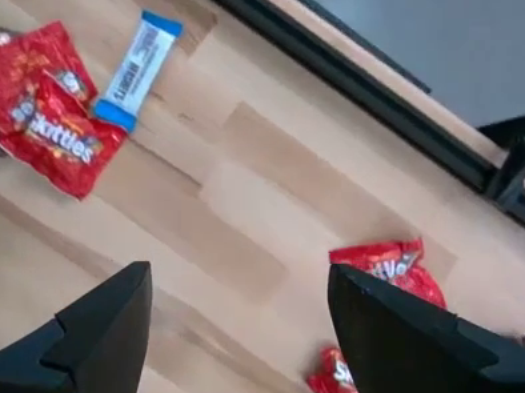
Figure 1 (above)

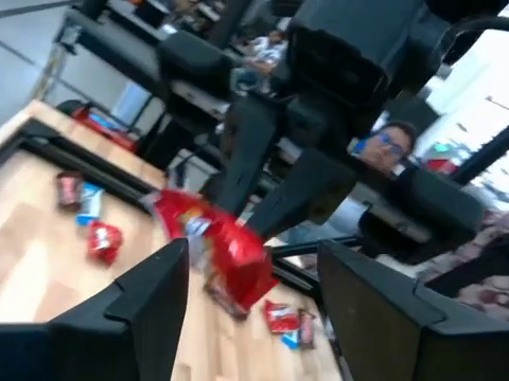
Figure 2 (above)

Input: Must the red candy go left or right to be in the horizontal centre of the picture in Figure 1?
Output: Right
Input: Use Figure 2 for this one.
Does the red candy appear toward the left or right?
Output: Left
